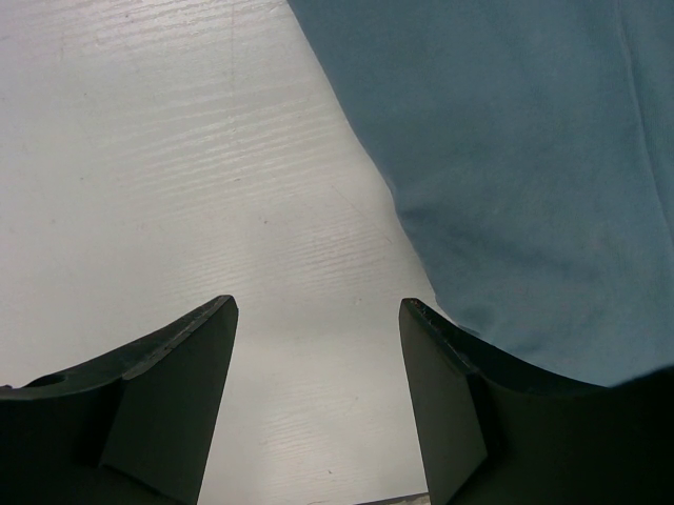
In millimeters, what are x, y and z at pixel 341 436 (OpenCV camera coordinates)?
(6, 124, 288)

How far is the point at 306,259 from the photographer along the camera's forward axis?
230mm

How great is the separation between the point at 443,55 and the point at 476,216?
0.08 m

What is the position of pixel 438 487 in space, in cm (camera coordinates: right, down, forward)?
(2.6, 5.6, 10.0)

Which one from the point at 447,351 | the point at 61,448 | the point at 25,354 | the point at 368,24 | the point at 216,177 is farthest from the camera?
the point at 25,354

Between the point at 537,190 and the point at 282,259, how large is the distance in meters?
0.14

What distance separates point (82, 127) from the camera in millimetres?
197

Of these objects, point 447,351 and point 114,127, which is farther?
point 114,127

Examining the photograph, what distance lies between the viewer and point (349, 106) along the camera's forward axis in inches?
7.64

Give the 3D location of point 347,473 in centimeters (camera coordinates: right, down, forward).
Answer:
(1.1, 16.0, 30.5)

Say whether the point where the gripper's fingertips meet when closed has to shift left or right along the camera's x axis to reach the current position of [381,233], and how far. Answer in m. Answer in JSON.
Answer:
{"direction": "right", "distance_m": 0.032}

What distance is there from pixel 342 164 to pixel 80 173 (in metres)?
0.13

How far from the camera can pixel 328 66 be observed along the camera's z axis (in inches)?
7.35

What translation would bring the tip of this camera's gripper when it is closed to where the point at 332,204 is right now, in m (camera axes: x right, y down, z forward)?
(0.005, -0.046, 0.067)

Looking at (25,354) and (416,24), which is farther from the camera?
(25,354)

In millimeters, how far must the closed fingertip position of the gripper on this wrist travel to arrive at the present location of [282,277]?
88

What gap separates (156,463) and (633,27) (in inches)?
9.60

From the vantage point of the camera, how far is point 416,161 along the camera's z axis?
0.674ft

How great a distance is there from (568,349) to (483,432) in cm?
21.9

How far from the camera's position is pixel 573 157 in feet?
0.67

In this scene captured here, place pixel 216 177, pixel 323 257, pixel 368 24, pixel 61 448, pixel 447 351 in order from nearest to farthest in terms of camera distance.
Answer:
pixel 61 448 → pixel 447 351 → pixel 368 24 → pixel 216 177 → pixel 323 257

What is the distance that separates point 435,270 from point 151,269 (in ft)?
0.52

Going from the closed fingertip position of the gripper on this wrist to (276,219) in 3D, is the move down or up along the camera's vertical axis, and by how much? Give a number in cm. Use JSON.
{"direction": "up", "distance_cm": 3.8}

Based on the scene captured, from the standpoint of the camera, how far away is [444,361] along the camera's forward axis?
92 millimetres

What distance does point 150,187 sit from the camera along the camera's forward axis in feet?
0.69

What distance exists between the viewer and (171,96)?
192 mm
